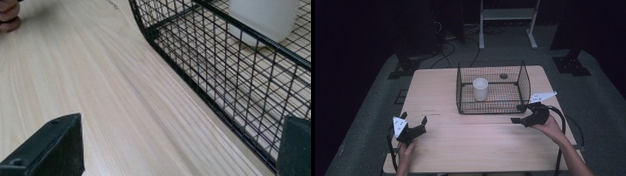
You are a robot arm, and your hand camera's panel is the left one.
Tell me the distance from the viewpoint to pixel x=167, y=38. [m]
~0.33 metres.
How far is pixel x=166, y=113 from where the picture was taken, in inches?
~10 inches.
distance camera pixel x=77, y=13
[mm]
~439 millimetres.
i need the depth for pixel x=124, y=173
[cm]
~21 centimetres.
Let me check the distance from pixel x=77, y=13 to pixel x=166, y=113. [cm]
~28 centimetres.
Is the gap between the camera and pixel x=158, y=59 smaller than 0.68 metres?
Yes.
